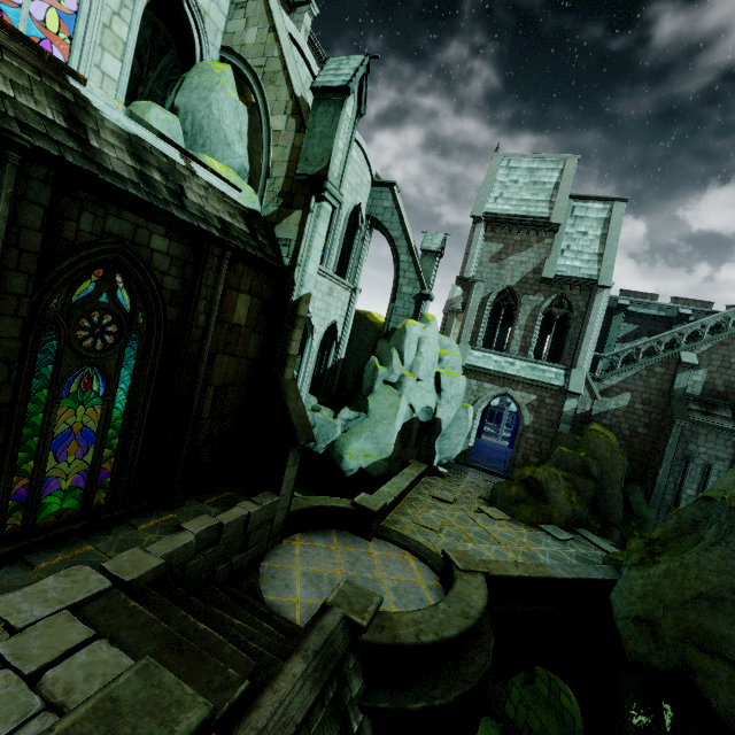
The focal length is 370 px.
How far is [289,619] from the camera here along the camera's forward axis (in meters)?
7.65

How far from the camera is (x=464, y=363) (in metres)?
23.5

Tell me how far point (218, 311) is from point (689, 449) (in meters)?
24.4

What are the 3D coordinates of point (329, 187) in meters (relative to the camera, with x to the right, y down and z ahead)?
(-0.98, -4.56, 9.33)

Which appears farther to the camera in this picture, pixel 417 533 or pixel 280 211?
pixel 417 533

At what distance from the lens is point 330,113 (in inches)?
364

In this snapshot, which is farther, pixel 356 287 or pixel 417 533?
pixel 356 287

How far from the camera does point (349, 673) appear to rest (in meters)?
6.16

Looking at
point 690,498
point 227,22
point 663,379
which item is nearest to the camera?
point 227,22

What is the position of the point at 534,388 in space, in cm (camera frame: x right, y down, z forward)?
(1017, 129, 2238)

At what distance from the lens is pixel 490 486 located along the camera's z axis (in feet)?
67.3

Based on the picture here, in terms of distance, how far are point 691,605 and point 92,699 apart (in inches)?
450

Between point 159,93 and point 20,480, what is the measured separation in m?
23.9

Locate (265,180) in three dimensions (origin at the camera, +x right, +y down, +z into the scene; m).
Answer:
(-2.80, -5.14, 10.12)

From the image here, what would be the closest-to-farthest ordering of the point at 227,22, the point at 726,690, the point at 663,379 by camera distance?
the point at 726,690, the point at 227,22, the point at 663,379

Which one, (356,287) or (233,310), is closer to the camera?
(233,310)

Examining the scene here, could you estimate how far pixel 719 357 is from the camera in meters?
20.3

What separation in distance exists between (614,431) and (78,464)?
2536 cm

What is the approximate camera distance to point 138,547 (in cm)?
630

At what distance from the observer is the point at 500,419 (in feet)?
168

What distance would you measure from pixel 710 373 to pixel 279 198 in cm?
2438

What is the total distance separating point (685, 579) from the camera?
8.81 metres

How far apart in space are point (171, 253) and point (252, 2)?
9111 mm
